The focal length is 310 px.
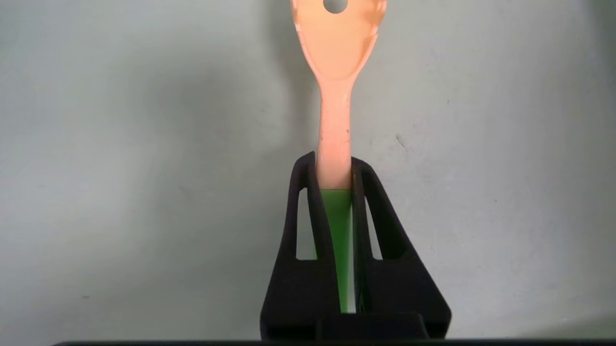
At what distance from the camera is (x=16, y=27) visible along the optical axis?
17.0 centimetres

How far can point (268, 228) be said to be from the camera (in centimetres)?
15.8

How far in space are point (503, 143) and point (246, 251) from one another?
5.42 inches

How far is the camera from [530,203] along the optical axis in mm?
148

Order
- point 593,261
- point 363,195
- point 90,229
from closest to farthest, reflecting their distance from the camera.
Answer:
point 363,195, point 593,261, point 90,229

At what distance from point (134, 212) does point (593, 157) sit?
23.0 cm

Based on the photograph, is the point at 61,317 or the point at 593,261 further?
the point at 61,317

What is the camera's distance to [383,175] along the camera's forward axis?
0.504ft

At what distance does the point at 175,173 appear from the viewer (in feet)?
0.533

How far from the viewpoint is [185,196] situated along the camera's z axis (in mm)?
162

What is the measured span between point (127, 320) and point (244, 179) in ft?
0.326

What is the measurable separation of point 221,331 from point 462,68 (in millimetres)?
180

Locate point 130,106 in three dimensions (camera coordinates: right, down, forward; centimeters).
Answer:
(-9.5, -3.7, 16.5)

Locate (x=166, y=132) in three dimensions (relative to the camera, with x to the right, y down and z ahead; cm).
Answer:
(-7.4, -2.2, 16.3)

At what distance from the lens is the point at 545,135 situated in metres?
0.148

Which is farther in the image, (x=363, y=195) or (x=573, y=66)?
(x=573, y=66)

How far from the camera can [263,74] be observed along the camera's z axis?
0.159 meters

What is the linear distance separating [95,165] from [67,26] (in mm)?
78

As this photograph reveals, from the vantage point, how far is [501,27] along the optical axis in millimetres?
150

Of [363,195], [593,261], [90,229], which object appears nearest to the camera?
[363,195]

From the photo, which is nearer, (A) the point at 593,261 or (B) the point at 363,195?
(B) the point at 363,195

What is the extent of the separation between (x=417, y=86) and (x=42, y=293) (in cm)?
22.8

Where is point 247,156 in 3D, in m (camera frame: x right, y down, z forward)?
(-0.031, -0.010, 0.160)
